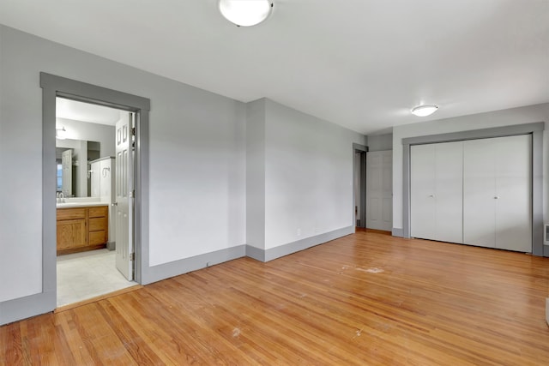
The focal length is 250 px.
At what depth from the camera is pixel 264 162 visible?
12.4ft

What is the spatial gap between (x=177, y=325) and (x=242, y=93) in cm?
299

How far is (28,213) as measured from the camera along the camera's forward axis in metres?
2.19

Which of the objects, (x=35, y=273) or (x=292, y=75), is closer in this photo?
(x=35, y=273)

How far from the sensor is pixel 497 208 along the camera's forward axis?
4.52 m

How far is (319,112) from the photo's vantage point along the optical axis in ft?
15.2

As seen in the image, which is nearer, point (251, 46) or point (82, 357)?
point (82, 357)

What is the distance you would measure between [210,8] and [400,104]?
11.2 feet

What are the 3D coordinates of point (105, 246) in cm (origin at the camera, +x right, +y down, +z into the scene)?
(-318, 119, 460)

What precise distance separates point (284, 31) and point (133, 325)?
2.86 m

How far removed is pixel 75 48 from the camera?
2.43m

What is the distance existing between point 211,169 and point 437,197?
4650mm

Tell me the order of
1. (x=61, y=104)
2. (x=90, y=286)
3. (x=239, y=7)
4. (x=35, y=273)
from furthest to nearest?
(x=61, y=104)
(x=90, y=286)
(x=35, y=273)
(x=239, y=7)

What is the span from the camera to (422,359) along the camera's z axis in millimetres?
1704

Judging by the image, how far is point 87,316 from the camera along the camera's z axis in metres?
2.23

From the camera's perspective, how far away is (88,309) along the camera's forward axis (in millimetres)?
2369

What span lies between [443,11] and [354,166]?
4.77m

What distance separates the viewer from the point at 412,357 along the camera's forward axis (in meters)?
1.73

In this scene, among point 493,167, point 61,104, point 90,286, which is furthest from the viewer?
point 493,167

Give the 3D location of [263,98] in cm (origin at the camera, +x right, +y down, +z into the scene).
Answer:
(-17, -132, 381)

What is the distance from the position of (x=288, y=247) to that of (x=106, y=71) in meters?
3.45

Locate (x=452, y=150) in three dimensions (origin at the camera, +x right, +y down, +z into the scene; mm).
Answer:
(3615, -662, 4977)

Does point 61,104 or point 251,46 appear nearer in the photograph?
point 251,46
